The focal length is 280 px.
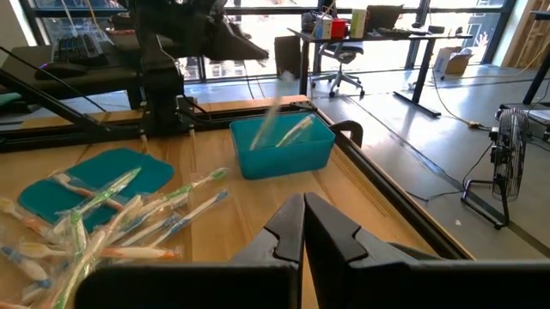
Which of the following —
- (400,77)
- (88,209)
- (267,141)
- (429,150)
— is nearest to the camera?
(88,209)

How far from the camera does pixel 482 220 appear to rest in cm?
165.3

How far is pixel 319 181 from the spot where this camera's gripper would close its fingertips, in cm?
41.0

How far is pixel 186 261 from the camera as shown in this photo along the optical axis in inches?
14.16

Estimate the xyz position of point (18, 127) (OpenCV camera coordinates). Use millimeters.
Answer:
(-609, -63, 639)

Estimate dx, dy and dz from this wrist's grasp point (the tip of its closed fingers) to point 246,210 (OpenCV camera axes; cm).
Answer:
(-6.6, 7.1, 33.5)

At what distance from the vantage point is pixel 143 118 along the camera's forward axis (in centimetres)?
67.6

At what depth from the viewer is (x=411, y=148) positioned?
92.90 inches

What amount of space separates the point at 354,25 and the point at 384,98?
1.35 meters

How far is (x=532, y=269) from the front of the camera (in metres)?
0.04

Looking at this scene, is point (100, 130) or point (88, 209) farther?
point (100, 130)

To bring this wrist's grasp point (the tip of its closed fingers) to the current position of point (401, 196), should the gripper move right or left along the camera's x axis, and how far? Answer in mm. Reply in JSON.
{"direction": "right", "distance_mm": 191}

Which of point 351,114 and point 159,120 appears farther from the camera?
point 351,114

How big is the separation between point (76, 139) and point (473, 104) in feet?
12.60

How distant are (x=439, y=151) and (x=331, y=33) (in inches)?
52.97

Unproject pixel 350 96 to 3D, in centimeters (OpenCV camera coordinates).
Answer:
(85.1, -71.5, 342.2)

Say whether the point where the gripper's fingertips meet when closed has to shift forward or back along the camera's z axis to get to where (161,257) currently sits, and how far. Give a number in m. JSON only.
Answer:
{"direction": "forward", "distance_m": 0.242}

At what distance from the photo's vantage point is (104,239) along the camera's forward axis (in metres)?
0.34

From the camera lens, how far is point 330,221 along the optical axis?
78mm

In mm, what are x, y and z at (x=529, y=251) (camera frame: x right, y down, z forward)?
(1316, 516, 1460)

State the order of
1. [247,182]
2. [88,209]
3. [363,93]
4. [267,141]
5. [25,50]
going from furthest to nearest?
[363,93] > [25,50] > [267,141] > [247,182] > [88,209]

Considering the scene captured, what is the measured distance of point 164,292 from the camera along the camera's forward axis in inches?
1.38

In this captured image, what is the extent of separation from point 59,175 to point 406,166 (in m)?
2.13

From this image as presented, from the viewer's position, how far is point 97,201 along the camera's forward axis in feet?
1.38

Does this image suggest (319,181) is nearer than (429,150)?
Yes

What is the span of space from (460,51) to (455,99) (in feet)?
4.49

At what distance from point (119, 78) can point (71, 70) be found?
0.13 m
